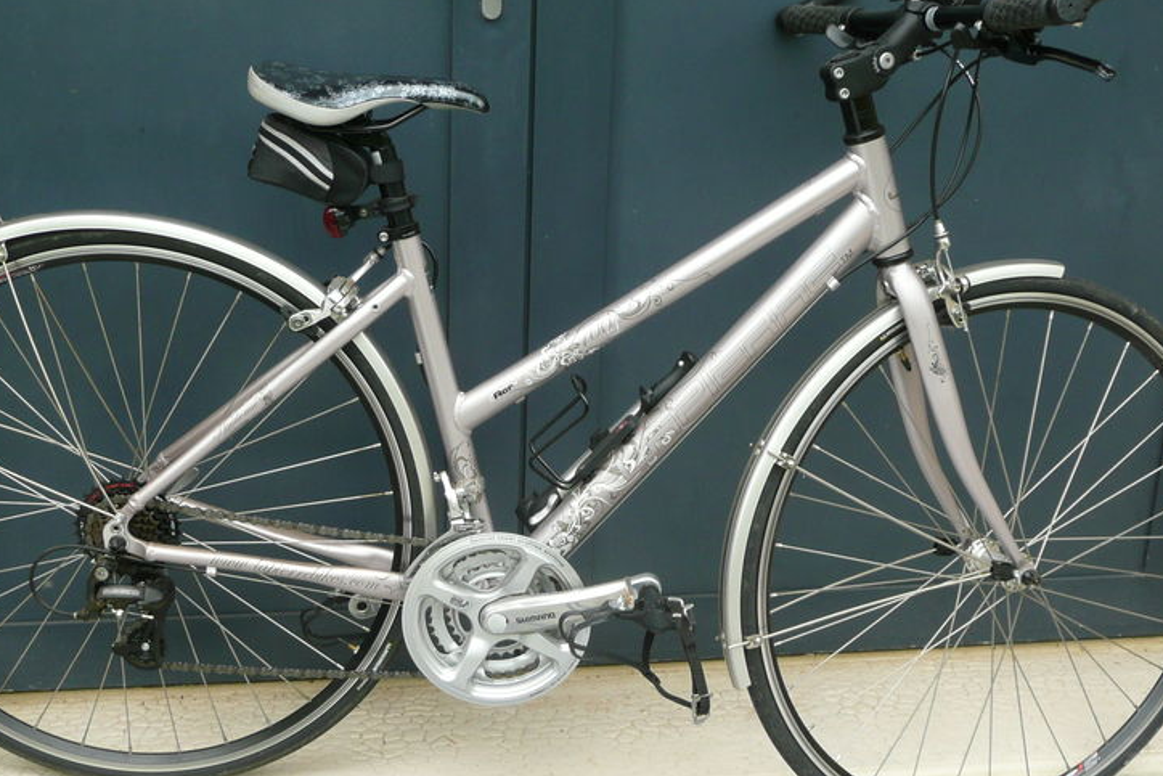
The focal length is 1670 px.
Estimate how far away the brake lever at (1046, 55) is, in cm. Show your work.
Endpoints: (963, 42), (1116, 71)
Real span ≈ 15.4 cm
Apparent span = √((1116 - 963)² + (71 - 42)²) = 156 px
Depth = focal length · real span / apparent span = 1670 · 15.4 / 156 = 164.9 cm
